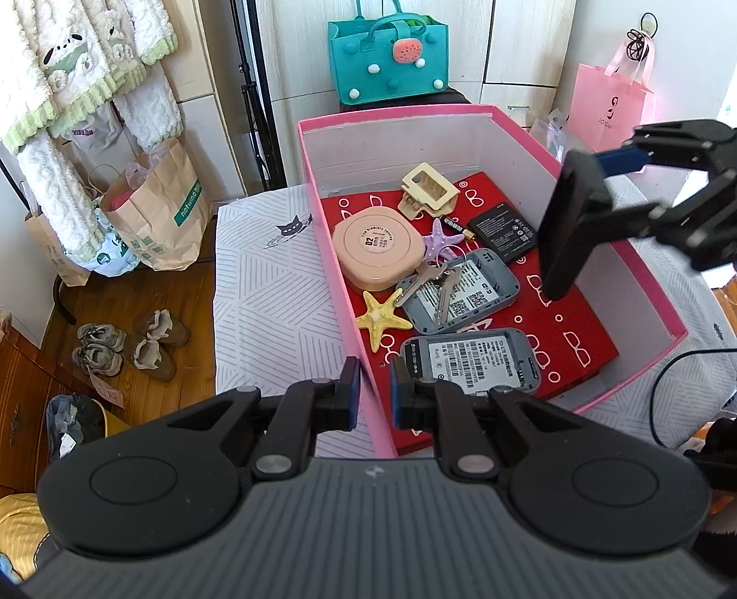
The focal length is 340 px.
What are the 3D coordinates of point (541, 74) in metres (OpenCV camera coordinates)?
(0.615, -0.762, 0.967)

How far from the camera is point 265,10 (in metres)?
0.652

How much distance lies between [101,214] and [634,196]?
4.043ft

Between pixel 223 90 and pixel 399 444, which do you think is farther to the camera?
pixel 223 90

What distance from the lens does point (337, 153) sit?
1.029 ft

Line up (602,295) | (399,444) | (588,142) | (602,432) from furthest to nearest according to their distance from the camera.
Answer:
(588,142) > (602,295) > (399,444) > (602,432)

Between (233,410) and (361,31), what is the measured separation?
0.935 m

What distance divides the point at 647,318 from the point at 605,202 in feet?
0.351

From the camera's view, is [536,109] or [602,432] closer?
[602,432]

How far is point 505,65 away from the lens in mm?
928

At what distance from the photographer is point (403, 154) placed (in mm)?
333

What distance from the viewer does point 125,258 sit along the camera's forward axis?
902 mm

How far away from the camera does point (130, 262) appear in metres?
0.929

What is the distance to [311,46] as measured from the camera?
2.545ft

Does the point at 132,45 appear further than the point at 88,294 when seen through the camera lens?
No

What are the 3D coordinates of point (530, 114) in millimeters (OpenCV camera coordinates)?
(615, -658, 1114)

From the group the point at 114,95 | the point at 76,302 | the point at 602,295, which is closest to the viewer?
the point at 602,295

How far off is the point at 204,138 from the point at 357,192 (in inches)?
37.58

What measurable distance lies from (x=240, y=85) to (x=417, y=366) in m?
1.226

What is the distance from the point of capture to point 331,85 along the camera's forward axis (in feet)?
2.927

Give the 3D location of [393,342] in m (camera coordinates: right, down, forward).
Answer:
(0.017, 0.044, 0.261)

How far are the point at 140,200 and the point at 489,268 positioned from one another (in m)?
0.881

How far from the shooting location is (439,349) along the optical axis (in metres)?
0.245
